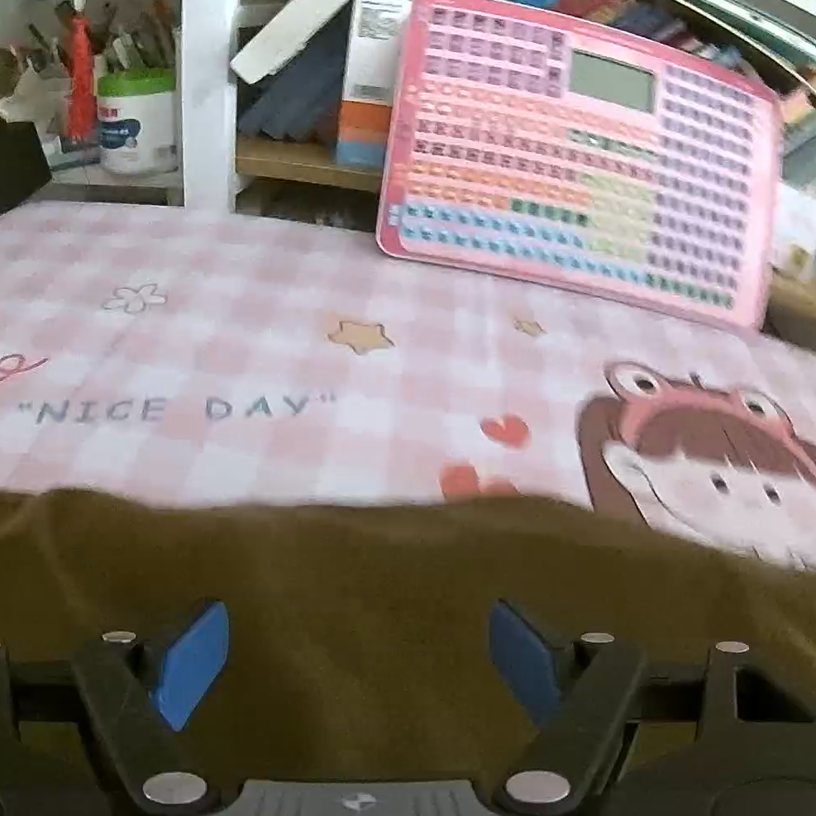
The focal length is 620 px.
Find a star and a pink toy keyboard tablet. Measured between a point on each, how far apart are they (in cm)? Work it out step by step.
Star: at (364, 337), depth ≈ 34.2 cm
Pink toy keyboard tablet: at (565, 151), depth ≈ 39.0 cm
Difference across the image ≈ 21.5 cm
Depth difference = 39.0 − 34.2 = 4.8 cm
Straight-line distance = √(difference across the image² + depth difference²) = √(21.5² + 4.8²) = 22.0 cm
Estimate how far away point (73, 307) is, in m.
0.346
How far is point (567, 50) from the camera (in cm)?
36.6
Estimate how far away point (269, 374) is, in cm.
30.9
